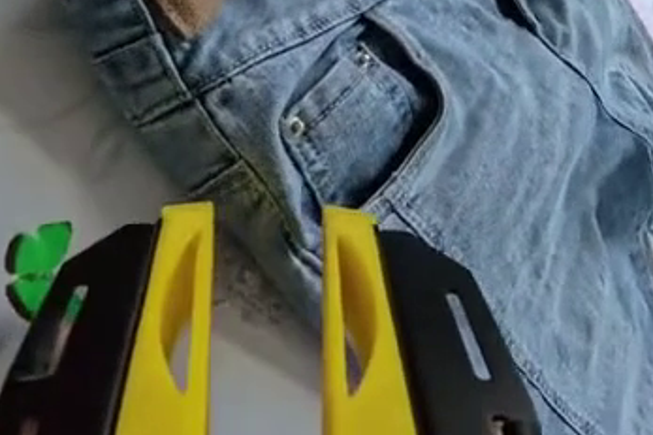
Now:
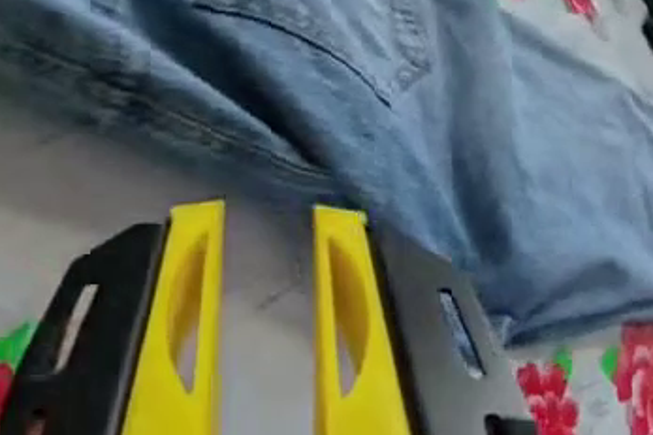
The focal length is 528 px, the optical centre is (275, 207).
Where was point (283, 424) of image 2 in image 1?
[520, 297]
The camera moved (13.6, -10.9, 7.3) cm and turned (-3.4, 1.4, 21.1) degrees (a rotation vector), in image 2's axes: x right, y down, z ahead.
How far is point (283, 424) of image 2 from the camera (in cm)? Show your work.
Match in image 1: (520, 297)
Lens distortion: too large to triangulate
Estimated depth: about 21.2 cm
